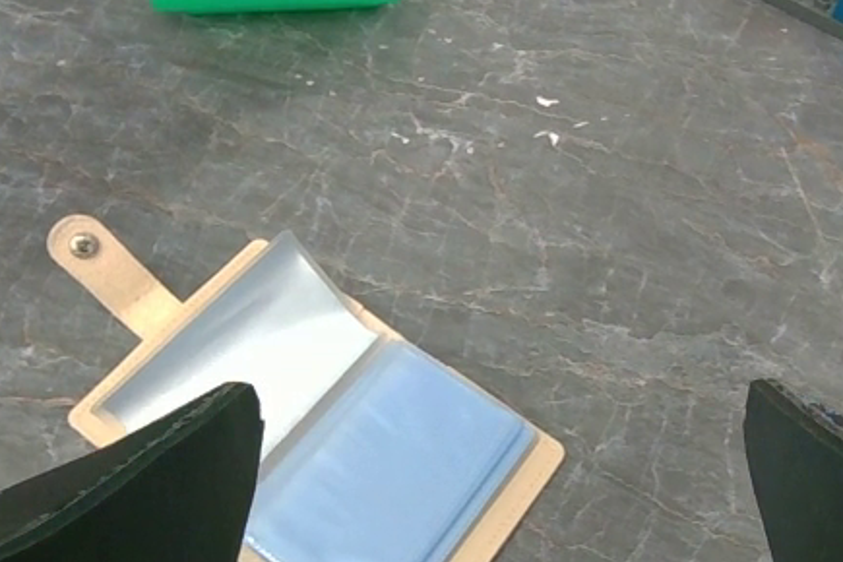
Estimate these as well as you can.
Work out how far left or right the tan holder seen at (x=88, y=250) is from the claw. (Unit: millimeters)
Left by 159 mm
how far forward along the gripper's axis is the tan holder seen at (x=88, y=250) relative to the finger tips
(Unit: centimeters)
About 13.4 cm
